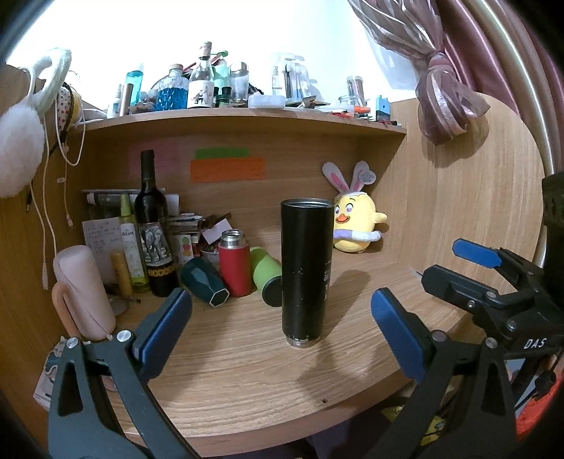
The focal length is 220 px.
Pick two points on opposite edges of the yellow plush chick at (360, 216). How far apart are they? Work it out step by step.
True size ≈ 17.1 cm
Endpoints: (360, 191), (360, 251)
Apparent size = 251 - 191 = 60 px
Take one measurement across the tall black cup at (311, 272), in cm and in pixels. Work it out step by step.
True size ≈ 5.8 cm
Endpoints: (282, 273), (330, 272)
Apparent size = √((330 - 282)² + (273 - 272)²) = 48 px
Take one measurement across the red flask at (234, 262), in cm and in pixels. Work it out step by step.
True size ≈ 5.8 cm
Endpoints: (220, 264), (250, 261)
Apparent size = √((250 - 220)² + (264 - 261)²) = 30 px
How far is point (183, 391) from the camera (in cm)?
19.2
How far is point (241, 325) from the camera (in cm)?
33.4
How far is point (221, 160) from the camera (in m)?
0.54
